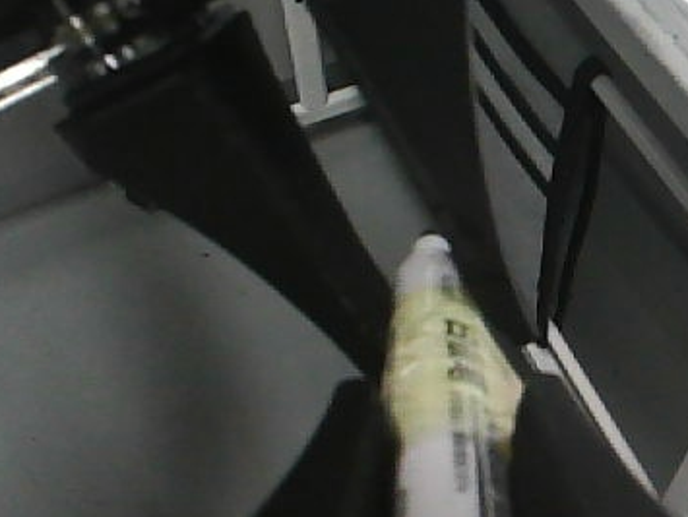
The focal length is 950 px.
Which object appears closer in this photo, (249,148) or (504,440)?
(504,440)

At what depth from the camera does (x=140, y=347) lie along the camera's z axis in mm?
1275

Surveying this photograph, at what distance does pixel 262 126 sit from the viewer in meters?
0.14

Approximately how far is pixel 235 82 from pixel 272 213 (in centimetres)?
1.9

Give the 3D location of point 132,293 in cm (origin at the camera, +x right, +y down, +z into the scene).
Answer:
(-27.7, 4.4, 131.7)

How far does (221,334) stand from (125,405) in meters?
0.14

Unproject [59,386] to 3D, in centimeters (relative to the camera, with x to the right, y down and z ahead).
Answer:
(-35.1, 15.7, 126.2)

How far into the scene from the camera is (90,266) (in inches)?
52.97

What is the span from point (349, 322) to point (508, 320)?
2.6 centimetres

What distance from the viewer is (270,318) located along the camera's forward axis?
4.171 feet

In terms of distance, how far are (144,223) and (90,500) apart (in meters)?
0.38

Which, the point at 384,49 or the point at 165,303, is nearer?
the point at 384,49

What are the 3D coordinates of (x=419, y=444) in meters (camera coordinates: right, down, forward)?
(0.008, 0.020, 0.106)

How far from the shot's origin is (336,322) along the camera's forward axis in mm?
148

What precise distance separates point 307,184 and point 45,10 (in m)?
0.04

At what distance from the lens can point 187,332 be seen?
4.194 feet

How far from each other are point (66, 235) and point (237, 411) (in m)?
0.37

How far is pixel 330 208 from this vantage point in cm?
14.6

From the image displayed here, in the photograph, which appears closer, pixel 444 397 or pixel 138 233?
pixel 444 397

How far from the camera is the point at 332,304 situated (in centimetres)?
14.6

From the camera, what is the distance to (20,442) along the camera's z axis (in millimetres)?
1230

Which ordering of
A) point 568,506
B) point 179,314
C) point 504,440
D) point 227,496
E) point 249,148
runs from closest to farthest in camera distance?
1. point 568,506
2. point 504,440
3. point 249,148
4. point 227,496
5. point 179,314

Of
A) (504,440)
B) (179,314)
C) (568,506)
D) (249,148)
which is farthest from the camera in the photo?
(179,314)
